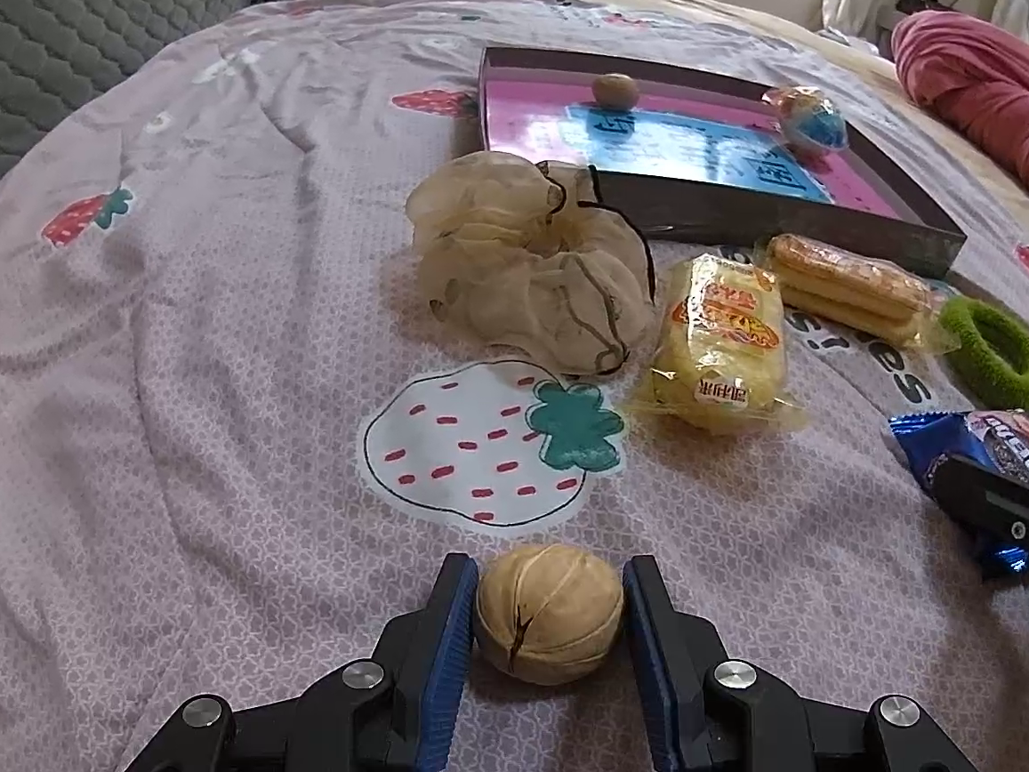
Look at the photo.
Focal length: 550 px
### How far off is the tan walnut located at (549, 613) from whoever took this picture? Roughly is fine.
Estimated at 10 centimeters.

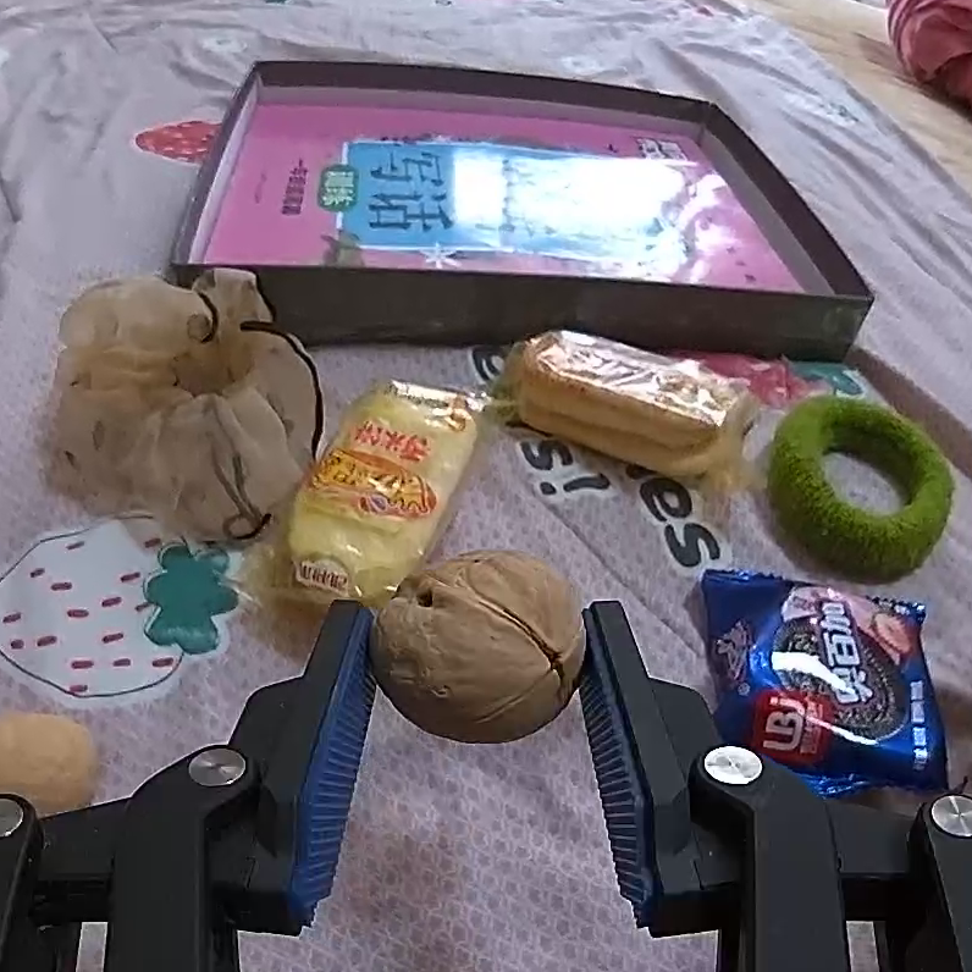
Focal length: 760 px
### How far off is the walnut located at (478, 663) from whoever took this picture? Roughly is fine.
Estimated at 10 centimeters.

